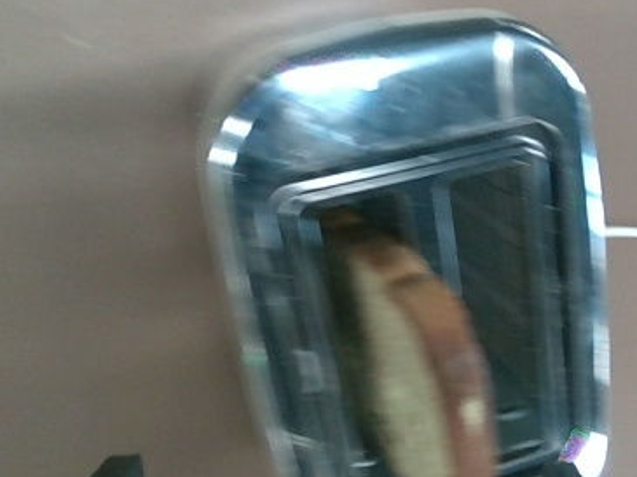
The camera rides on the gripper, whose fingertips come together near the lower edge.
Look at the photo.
The lateral move that lines the hand up with the bread located at column 423, row 383 is 2 cm to the right.
The approach depth from the fingertips to the bread located at column 423, row 383 is about 7 cm.
